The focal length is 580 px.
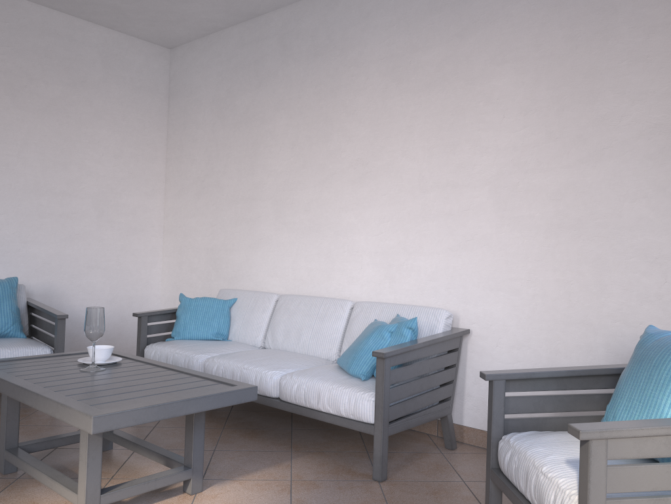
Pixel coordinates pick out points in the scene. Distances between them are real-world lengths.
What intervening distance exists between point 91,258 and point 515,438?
12.7ft

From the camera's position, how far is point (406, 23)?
143 inches

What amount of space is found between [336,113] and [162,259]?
231 centimetres

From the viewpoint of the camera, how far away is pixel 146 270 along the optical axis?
5213 mm

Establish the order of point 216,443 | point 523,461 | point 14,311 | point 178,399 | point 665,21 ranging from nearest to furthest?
point 523,461
point 178,399
point 665,21
point 216,443
point 14,311

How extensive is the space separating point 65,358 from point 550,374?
229 centimetres

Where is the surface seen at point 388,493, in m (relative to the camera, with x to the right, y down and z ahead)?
(0.23, 1.05, 2.54)

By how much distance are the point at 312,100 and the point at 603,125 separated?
202cm

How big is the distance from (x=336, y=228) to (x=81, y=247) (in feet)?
7.36

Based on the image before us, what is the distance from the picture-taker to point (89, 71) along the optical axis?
15.7ft

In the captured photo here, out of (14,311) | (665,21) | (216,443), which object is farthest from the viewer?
(14,311)

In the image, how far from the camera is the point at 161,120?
5.31 m

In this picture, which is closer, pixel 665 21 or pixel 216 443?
pixel 665 21

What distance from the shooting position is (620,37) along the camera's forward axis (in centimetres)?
281

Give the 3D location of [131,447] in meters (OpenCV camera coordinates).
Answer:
(-0.97, 0.93, 2.76)

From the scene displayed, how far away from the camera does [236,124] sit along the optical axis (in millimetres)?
4694

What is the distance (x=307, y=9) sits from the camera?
166 inches

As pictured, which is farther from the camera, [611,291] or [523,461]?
[611,291]

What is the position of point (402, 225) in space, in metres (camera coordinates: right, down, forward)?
(0.42, -0.16, 3.60)

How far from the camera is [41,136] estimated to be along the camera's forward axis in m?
4.51

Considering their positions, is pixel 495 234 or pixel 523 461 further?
pixel 495 234

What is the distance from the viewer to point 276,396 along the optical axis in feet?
10.4

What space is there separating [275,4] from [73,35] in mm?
1705
